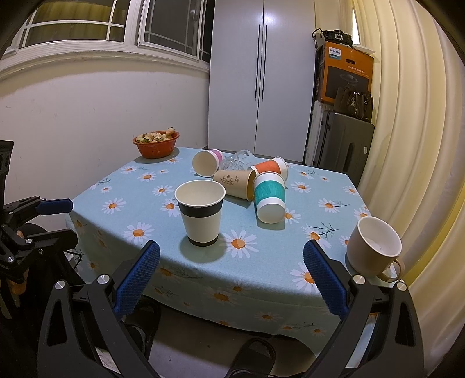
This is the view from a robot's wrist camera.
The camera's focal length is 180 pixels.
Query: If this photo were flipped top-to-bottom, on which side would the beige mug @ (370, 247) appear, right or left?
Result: right
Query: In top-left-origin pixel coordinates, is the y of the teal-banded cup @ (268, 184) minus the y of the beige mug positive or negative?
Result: negative
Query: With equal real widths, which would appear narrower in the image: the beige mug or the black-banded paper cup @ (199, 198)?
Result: the black-banded paper cup
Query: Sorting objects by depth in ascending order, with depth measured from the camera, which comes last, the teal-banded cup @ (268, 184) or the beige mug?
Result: the teal-banded cup
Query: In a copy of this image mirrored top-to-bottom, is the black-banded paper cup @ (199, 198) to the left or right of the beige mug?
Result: left
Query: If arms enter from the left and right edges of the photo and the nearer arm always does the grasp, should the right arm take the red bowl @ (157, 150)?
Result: no
